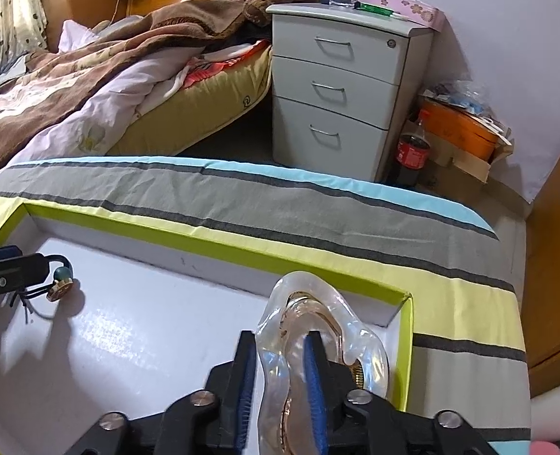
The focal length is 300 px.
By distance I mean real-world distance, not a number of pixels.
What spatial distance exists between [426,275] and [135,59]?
76.2 cm

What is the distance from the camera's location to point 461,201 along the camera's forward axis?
0.94m

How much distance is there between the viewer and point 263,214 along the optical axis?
7.99 inches

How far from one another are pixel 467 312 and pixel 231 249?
0.15 m

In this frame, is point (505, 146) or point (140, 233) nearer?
point (140, 233)

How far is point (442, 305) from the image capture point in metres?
0.16

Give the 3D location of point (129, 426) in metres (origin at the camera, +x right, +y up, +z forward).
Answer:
(-0.040, -0.050, 0.057)

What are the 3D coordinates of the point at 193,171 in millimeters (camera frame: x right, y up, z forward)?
(-70, 47, 234)

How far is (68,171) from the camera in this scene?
248 millimetres

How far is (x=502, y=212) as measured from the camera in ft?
3.21

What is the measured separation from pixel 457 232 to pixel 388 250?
0.224 ft

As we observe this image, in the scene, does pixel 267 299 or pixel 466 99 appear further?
pixel 466 99

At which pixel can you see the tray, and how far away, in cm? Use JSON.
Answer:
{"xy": [201, 246], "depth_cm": 14.7}

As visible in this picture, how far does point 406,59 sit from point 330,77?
21.8cm

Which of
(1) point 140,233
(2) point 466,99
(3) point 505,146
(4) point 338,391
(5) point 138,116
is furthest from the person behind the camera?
(2) point 466,99

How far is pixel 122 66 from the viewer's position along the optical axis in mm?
572

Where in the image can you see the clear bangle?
(273, 393)

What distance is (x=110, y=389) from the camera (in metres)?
0.12

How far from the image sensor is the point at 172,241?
0.15m
